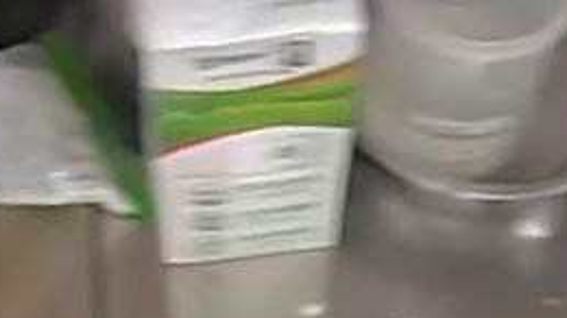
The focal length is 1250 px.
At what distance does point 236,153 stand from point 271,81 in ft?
0.197

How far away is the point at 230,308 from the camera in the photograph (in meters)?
0.759

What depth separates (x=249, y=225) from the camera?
2.070 feet

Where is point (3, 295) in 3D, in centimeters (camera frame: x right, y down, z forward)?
(-17.1, 8.3, 75.7)

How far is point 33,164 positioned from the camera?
0.616 metres

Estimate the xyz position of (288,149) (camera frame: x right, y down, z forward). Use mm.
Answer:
(3, -5, 590)

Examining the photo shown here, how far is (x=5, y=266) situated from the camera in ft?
2.487

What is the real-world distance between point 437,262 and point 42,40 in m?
0.273

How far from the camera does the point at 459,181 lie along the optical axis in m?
0.679

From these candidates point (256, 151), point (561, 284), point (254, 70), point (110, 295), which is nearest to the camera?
point (254, 70)

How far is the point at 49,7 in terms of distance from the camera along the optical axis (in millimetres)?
723

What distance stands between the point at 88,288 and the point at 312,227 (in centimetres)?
12.4

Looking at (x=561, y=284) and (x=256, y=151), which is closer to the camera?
(x=256, y=151)

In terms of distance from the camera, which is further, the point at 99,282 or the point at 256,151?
the point at 99,282

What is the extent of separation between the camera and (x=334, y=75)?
54.0cm

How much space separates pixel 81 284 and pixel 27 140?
0.092 metres

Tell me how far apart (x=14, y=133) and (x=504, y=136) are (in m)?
0.257

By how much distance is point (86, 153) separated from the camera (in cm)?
65.0

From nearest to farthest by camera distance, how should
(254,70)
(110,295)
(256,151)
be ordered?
(254,70)
(256,151)
(110,295)

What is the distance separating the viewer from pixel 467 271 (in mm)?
772

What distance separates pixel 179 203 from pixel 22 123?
0.284 feet

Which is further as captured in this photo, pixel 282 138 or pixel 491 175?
pixel 491 175

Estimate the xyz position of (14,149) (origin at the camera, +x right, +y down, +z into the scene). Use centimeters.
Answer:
(-13.2, -0.5, 60.8)
